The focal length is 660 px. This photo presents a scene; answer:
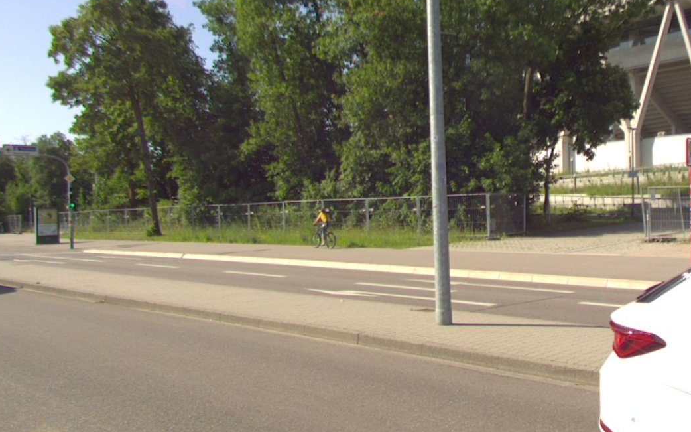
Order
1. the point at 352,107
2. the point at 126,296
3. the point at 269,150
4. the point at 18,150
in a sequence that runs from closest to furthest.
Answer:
the point at 126,296 < the point at 352,107 < the point at 18,150 < the point at 269,150

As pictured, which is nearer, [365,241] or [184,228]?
[365,241]

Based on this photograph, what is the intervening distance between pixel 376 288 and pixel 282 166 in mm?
26080

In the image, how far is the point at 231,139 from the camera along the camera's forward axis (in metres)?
45.5

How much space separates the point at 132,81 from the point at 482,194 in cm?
2897

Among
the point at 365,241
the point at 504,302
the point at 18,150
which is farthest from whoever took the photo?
the point at 18,150

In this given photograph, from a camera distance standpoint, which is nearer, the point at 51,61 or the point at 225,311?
the point at 225,311

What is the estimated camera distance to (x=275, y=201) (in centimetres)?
4022

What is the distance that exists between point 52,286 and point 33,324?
576 centimetres

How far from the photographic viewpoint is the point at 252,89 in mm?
45205

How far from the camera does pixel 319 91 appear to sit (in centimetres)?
3936

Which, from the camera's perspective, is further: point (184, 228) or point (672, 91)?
point (672, 91)

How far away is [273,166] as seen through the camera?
4596 centimetres

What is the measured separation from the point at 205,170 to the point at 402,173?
65.1ft

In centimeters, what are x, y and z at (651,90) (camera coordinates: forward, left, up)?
(6537, -3189, 1275)

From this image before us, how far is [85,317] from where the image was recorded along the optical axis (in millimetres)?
10991

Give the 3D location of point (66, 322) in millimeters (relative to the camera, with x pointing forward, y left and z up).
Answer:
(10745, 4158, -1559)

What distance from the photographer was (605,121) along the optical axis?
130 feet

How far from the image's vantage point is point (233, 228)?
39022 millimetres

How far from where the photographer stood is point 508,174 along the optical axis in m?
30.2

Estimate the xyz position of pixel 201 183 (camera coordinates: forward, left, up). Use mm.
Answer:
(48056, 9882, 2222)

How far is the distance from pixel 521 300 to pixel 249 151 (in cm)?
2903

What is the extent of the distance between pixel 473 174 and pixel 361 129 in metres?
7.43
